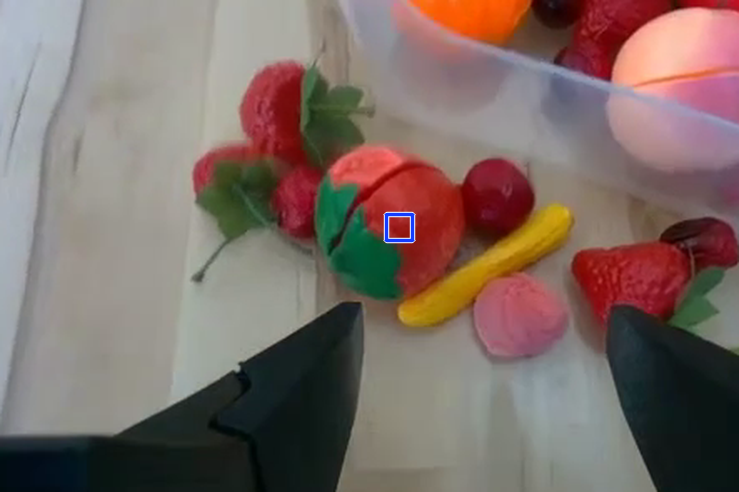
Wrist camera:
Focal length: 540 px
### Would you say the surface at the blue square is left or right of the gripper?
left

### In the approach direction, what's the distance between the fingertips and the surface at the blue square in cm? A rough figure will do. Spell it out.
four centimetres

